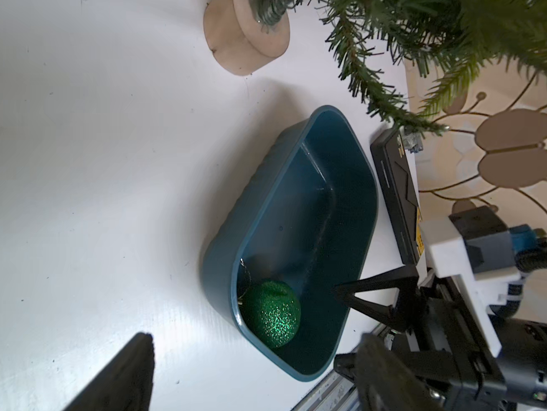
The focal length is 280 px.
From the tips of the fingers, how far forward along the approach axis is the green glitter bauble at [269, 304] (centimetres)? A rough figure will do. 12 centimetres in the pointing direction.
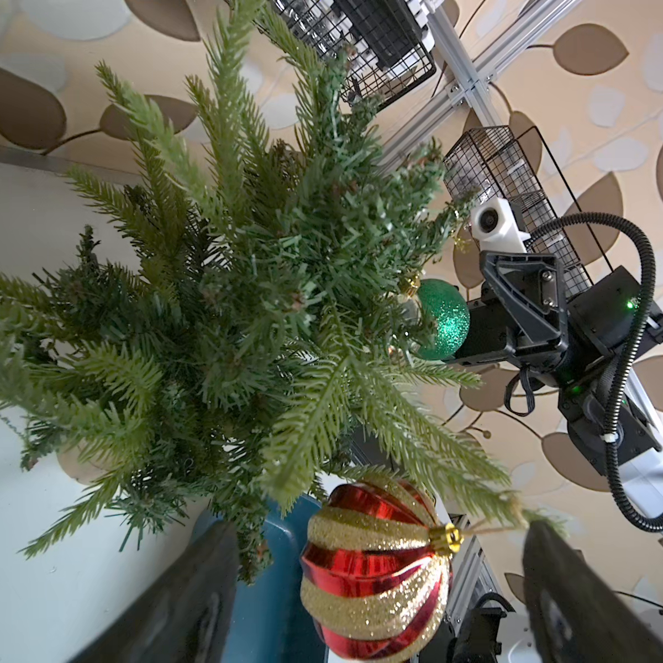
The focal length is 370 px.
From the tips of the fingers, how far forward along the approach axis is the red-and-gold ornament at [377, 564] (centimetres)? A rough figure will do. 3 centimetres in the pointing direction.
